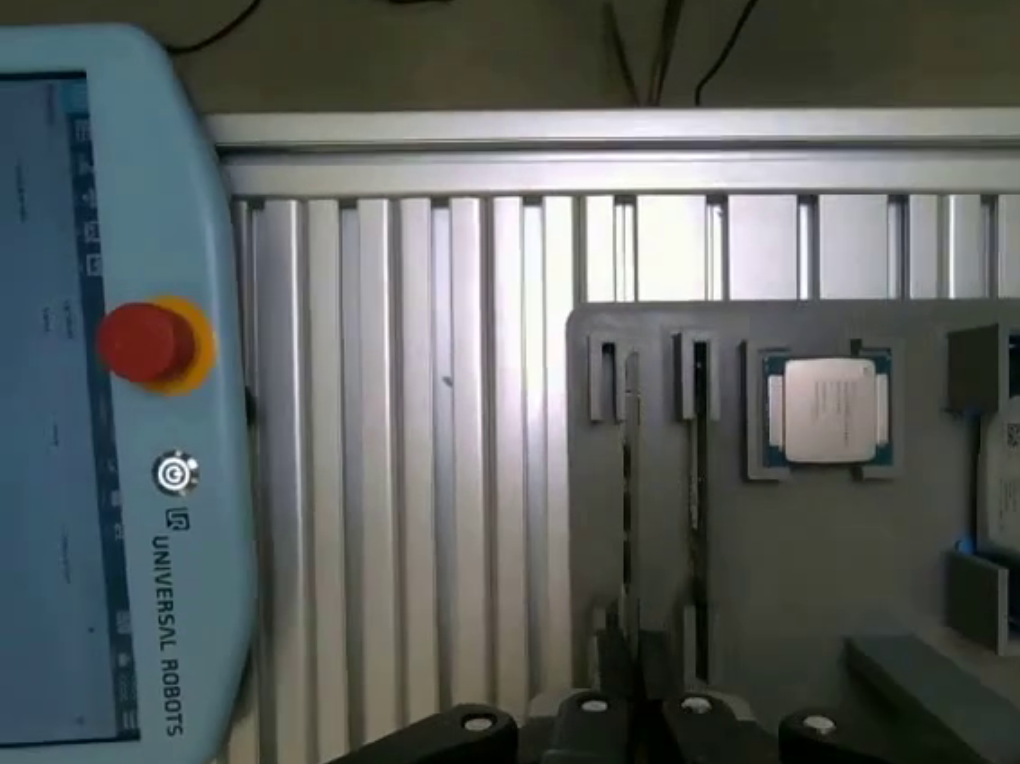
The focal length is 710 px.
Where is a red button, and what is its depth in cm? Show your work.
Location: (146, 343)
Opposite edges: (145, 303), (145, 382)
Span in pixels = 382 - 303 = 79 px
True span: about 2.8 cm
Depth = focal length * true span / span in pixels = 710 * 2.8 / 79 = 25.2 cm
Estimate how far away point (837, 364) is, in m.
0.29
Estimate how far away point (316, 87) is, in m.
1.13
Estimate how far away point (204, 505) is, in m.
0.27
